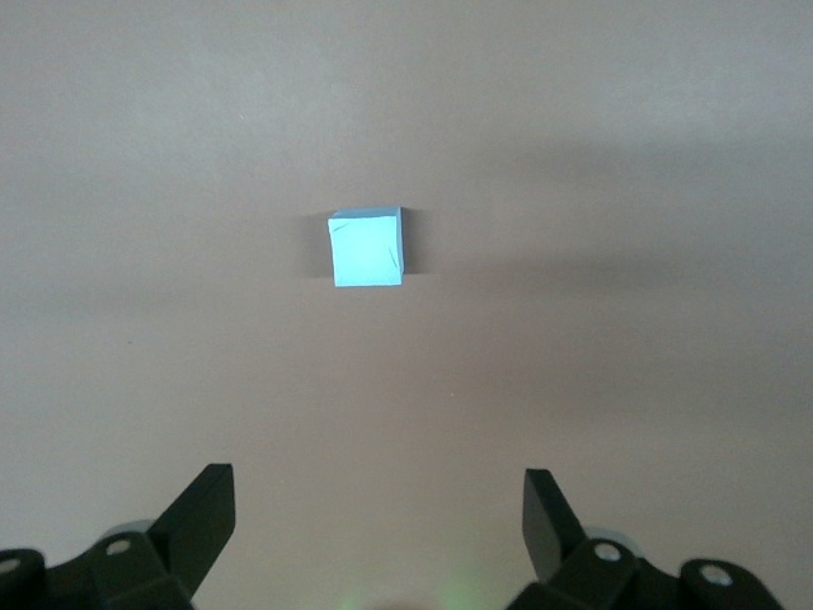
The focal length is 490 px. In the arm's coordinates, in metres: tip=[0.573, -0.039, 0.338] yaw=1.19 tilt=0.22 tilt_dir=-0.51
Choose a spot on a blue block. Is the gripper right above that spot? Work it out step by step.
Blue block: pixel (365, 234)
Where the gripper would land: (409, 268)
Gap right in the image ≈ -0.035 m
Gap up in the image ≈ 0.043 m
Image right, in the arm's axes = (cos(yaw), sin(yaw)) = (cos(1.19), sin(1.19)) = (0.372, 0.928)
Image up, in the arm's axes = (-sin(yaw), cos(yaw)) = (-0.928, 0.372)
Move = gap right × image right + gap up × image up = -0.035 × (0.372, 0.928) + 0.043 × (-0.928, 0.372) = (-0.053, -0.016) m
New position = tip + move = (0.573, -0.039) + (-0.053, -0.016) = (0.520, -0.055) m
Distance to move = √((-0.053)² + (-0.016)²) = 0.055 m
Lined up (within 0.02 m)? 0.055 ≥ 0.02, so no
